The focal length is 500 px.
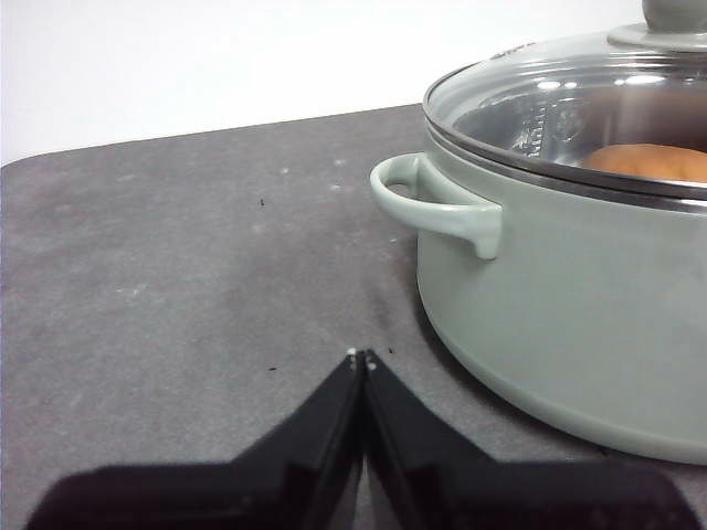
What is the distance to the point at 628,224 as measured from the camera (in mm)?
167

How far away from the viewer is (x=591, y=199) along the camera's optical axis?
0.17 metres

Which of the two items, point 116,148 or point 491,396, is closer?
point 491,396

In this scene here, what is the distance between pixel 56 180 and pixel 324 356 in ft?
1.60

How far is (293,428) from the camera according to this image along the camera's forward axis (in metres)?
0.09

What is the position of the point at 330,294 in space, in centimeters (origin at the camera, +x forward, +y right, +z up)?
(36.2, -2.3, -2.1)

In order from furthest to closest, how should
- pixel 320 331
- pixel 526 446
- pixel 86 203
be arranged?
1. pixel 86 203
2. pixel 320 331
3. pixel 526 446

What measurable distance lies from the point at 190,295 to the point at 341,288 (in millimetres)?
113

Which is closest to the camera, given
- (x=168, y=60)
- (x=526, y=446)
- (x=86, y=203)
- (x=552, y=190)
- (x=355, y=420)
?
(x=355, y=420)

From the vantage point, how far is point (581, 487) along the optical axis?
54mm

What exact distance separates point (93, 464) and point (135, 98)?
1.907ft

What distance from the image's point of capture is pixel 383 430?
90mm

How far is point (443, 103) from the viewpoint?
27.6cm

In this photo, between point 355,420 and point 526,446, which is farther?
point 526,446

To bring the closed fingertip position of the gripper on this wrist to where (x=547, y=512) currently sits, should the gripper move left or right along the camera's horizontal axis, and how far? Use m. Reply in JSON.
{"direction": "right", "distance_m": 0.019}

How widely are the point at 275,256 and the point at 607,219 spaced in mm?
289

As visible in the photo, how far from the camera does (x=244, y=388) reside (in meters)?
0.29

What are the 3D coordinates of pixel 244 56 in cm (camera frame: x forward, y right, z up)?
(70.1, -16.3, 29.1)

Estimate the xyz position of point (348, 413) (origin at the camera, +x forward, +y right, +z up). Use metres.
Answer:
(0.101, -0.003, -0.030)

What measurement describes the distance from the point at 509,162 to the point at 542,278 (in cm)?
4.7

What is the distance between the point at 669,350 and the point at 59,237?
19.53 inches

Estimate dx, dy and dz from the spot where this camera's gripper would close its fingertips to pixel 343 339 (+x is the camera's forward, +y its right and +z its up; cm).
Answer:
(18.7, -1.2, -2.0)

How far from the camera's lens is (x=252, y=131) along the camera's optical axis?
704 millimetres

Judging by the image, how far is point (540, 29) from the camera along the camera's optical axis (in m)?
0.76

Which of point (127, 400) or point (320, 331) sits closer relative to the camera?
point (127, 400)

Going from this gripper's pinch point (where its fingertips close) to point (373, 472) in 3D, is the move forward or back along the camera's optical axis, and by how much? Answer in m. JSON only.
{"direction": "back", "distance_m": 0.027}

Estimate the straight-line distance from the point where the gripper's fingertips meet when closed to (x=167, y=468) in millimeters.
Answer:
79
